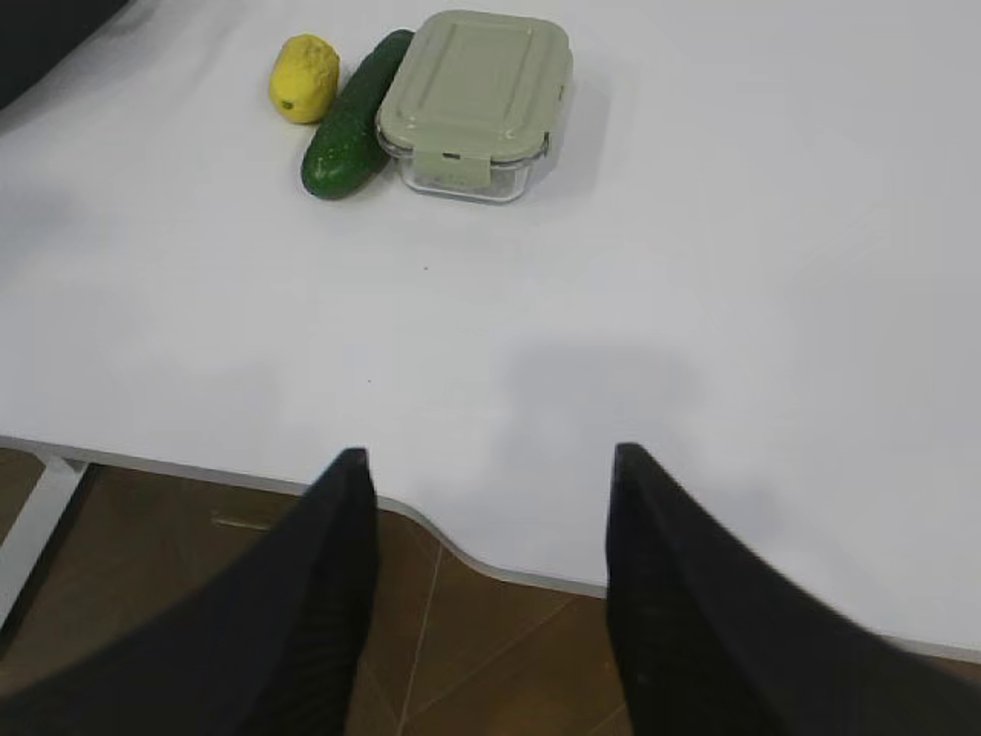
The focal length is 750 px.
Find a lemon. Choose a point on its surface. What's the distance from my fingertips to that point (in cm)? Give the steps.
Where the fingertips would meet: pixel (486, 497), depth ≈ 12.1 cm
Lemon: pixel (305, 75), depth ≈ 49.9 cm
Forward = object depth − fingertip depth = 49.9 − 12.1 = 37.8 cm
Right of the fingertips ≈ -12.3 cm
Down from the fingertips ≈ -20.0 cm
Straight-line distance = √(forward² + right² + down²) = √(37.8² + (-12.3)² + (-20.0)²) = 44.5 cm
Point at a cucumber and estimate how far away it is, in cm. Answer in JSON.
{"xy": [351, 135], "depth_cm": 46.9}
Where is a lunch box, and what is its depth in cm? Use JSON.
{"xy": [472, 100], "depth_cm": 45.0}
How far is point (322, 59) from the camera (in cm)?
50.8
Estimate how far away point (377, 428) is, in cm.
38.9
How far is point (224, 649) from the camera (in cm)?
6.8
